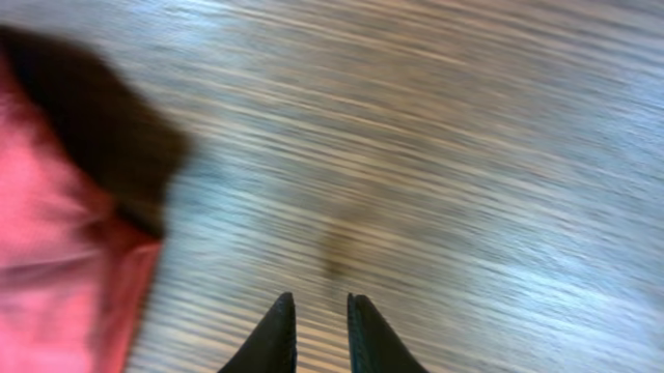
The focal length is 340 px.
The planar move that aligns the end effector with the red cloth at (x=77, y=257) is 0.073 m to the left and 0.012 m up.
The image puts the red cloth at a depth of 0.097 m.
